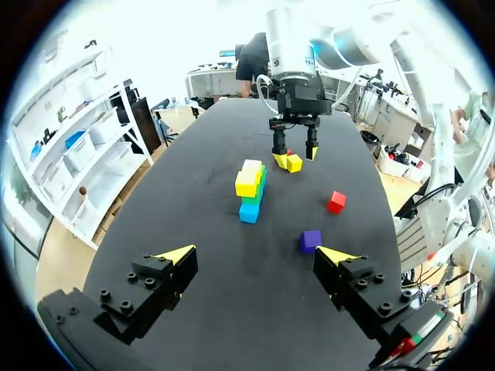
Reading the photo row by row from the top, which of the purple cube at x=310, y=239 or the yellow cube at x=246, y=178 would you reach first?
the yellow cube
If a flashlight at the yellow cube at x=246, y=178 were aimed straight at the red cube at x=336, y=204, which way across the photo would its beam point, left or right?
right
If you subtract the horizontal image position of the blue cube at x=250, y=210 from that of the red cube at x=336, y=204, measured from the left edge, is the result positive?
yes
